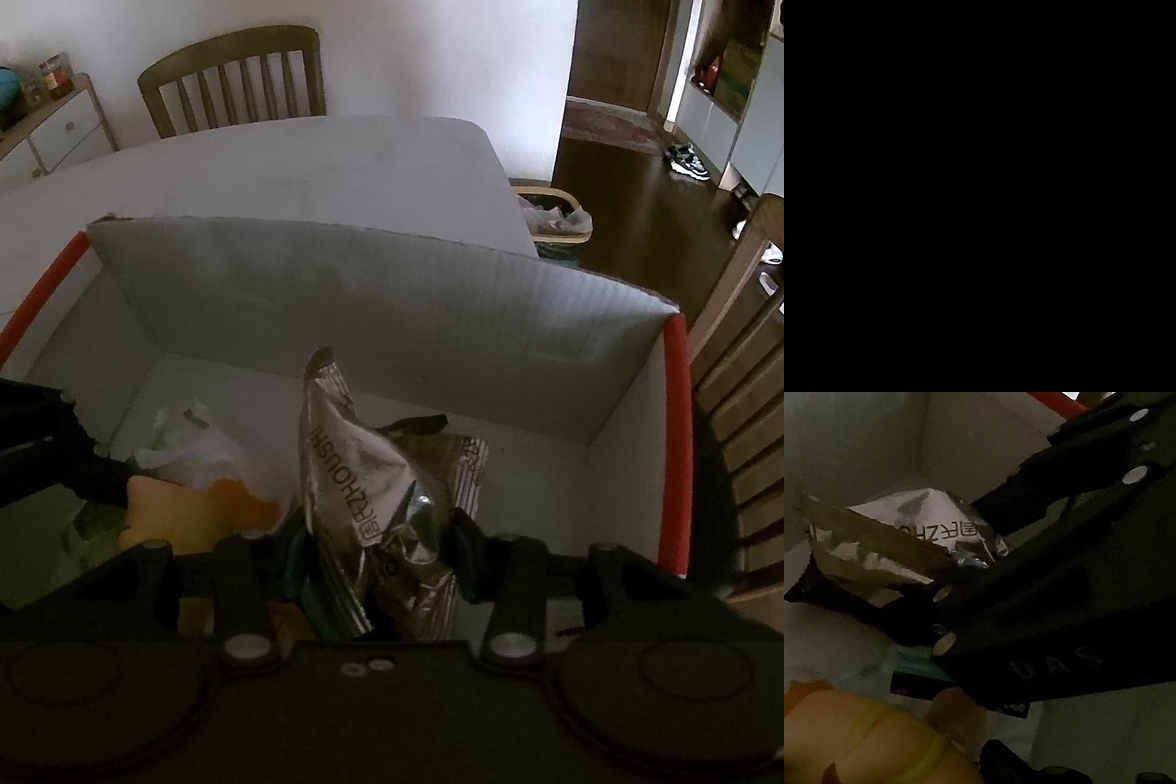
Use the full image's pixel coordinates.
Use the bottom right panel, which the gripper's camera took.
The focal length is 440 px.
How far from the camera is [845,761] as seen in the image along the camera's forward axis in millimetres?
110

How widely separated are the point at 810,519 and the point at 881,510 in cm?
2.5

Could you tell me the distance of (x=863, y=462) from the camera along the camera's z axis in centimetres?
23.2

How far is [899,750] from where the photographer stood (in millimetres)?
114

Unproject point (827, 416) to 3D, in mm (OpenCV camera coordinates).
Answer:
(-66, -81, 186)

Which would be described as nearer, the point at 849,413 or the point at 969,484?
the point at 849,413

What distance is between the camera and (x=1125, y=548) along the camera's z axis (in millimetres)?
82

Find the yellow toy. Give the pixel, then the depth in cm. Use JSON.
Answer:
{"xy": [887, 775], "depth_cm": 11.0}

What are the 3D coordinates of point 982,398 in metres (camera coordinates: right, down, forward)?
(0.005, -0.097, 0.213)

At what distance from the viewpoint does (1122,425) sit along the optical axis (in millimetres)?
130

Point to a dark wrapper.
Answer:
(839, 596)

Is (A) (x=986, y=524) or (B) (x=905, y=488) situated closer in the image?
(A) (x=986, y=524)

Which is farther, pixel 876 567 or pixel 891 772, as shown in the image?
pixel 876 567

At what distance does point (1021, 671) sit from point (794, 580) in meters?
0.171

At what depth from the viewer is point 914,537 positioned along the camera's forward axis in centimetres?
14.1

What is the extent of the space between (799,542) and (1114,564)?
19.9 cm

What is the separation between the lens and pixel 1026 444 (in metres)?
0.214

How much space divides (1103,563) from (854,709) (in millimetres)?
84

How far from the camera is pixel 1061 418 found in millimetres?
191
